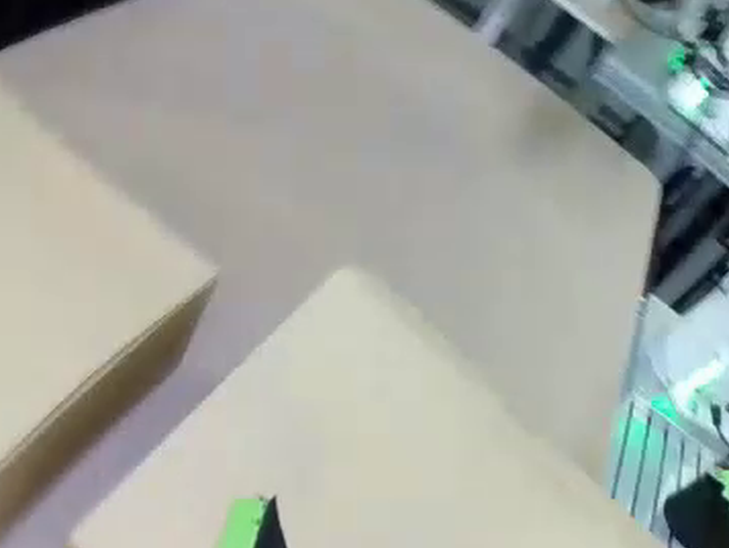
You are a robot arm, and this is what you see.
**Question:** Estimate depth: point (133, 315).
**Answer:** 0.337 metres.

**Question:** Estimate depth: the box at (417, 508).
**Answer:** 0.331 metres.

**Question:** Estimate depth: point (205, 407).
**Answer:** 0.325 metres.

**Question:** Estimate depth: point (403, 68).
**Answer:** 0.824 metres.

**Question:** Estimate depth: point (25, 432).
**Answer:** 0.277 metres.

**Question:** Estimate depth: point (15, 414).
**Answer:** 0.279 metres.

